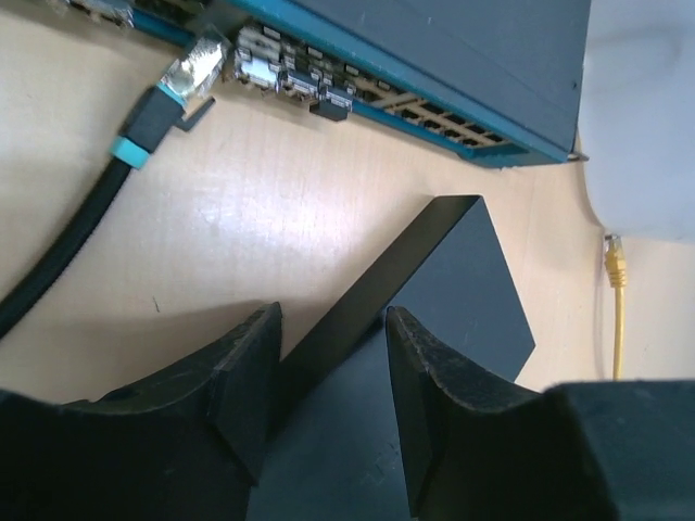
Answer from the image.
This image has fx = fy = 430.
proximity winner the box at x=456, y=294 vs the spot at pixel x=568, y=358 - the box at x=456, y=294
direct distance the box at x=456, y=294–the spot at pixel x=624, y=482 - 149 mm
nearest to cam (the spot at pixel x=569, y=401|the spot at pixel x=166, y=143) - the spot at pixel x=569, y=401
sensor-to-spot at pixel x=273, y=402 distance - 137 mm
the spot at pixel x=550, y=237 camera depth - 279 mm
range to the spot at pixel x=624, y=482 - 30 mm
camera depth of the spot at pixel x=431, y=502 - 81 mm
the spot at pixel x=550, y=237 ↔ the spot at pixel x=569, y=401 distance - 272 mm
